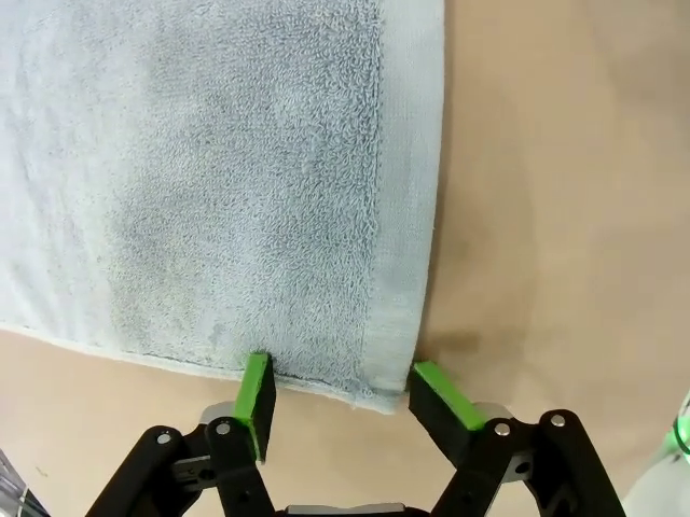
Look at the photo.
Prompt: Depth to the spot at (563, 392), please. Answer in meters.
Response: Roughly 0.135 m.

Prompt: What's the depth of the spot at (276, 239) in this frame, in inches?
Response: Maybe 5.2 in.

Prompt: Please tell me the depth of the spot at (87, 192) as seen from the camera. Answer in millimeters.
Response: Somewhere near 139 mm.

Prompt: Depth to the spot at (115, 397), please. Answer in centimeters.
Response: I'd estimate 18.6 cm.

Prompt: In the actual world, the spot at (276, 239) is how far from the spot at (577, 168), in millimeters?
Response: They're about 102 mm apart.

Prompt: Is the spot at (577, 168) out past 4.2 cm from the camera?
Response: yes

